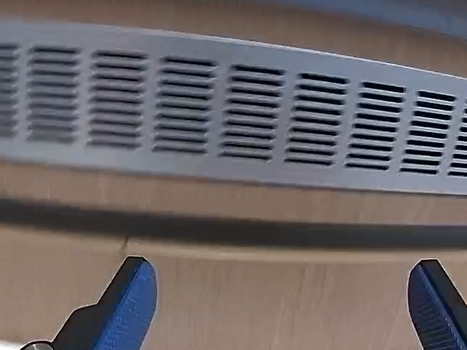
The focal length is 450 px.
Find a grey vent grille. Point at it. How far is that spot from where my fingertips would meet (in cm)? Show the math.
Where the fingertips would meet: at (278, 260), depth ≈ 13.1 cm
Grey vent grille: at (50, 94), depth ≈ 22.2 cm
Ahead = object depth - fingertip depth = 22.2 - 13.1 = 9.1 cm
Right of the fingertips ≈ -12.6 cm
Down from the fingertips ≈ -6.2 cm
Straight-line distance = √(ahead² + right² + down²) = √(9.1² + (-12.6)² + (-6.2)²) = 16.7 cm
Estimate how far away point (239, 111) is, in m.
0.24
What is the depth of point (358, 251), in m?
0.30
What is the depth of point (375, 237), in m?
0.30
